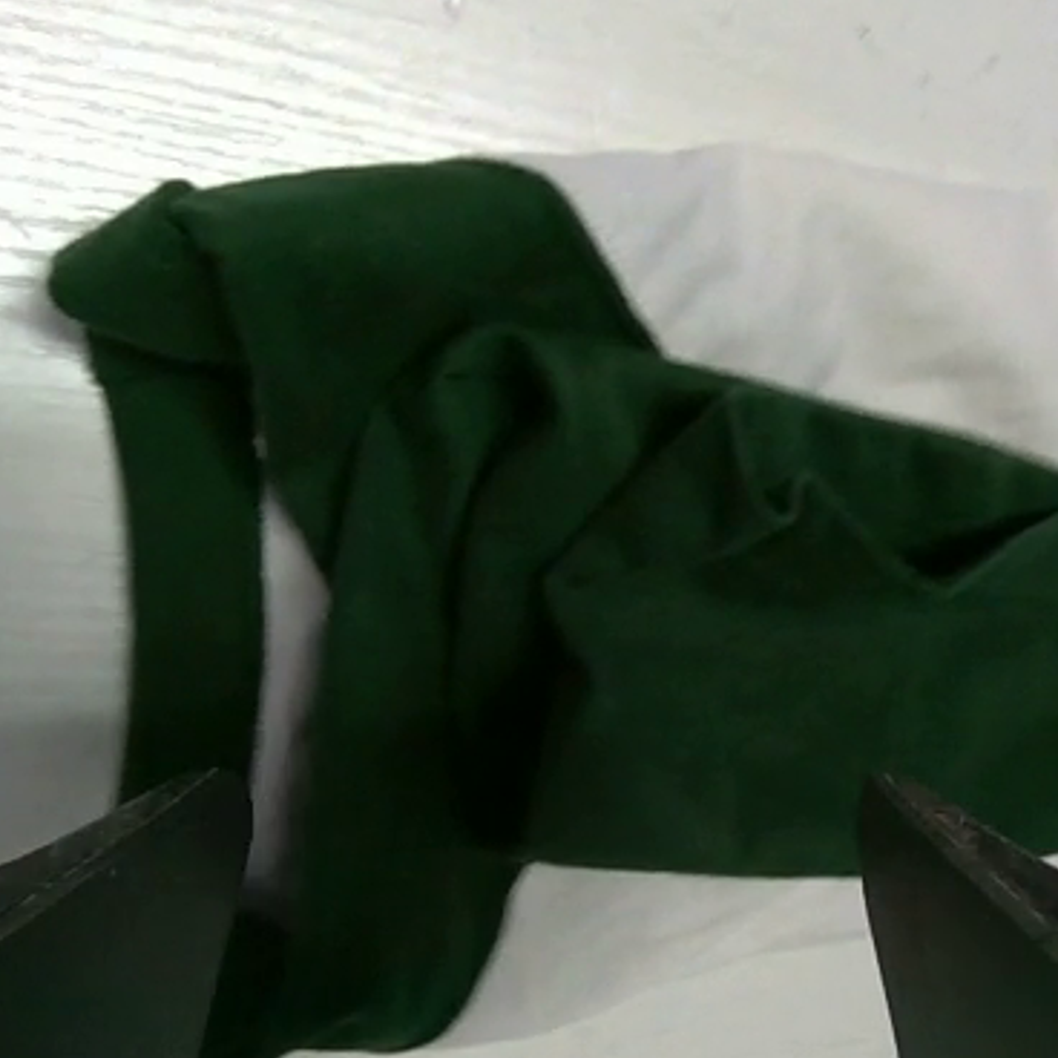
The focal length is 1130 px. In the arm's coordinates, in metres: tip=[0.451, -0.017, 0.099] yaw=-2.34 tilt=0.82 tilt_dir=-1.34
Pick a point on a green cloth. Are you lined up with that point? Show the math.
Green cloth: at (656, 599)
Going straight down, the gripper lands at: (388, 701)
Gap right in the image ≈ 0.053 m
Gap up in the image ≈ 0.015 m
Image right, in the arm's axes = (cos(yaw), sin(yaw)) = (cos(-2.34), sin(-2.34)) = (-0.696, -0.718)
Image up, in the arm's axes = (-sin(yaw), cos(yaw)) = (0.718, -0.696)
Move = gap right × image right + gap up × image up = 0.053 × (-0.696, -0.718) + 0.015 × (0.718, -0.696) = (-0.026, -0.048) m
Goal = tip + move = (0.451, -0.017) + (-0.026, -0.048) = (0.425, -0.065) m
Distance to move = √((-0.026)² + (-0.048)²) = 0.055 m
Lined up (within 0.02 m)? 0.055 ≥ 0.02, so no
